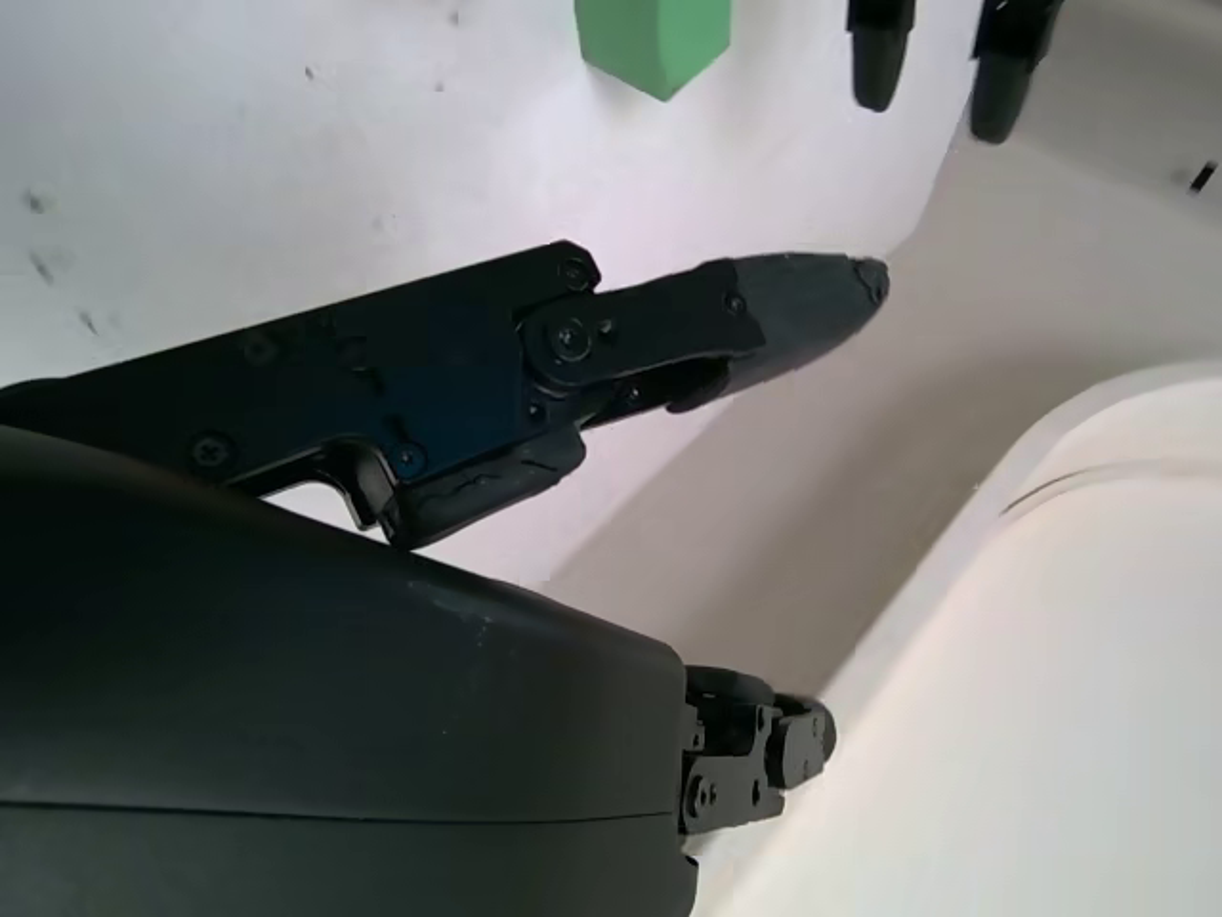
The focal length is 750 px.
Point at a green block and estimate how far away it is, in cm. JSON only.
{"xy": [652, 42], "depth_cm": 29.7}
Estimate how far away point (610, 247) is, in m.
0.44
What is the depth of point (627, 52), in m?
0.31
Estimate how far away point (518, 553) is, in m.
0.59
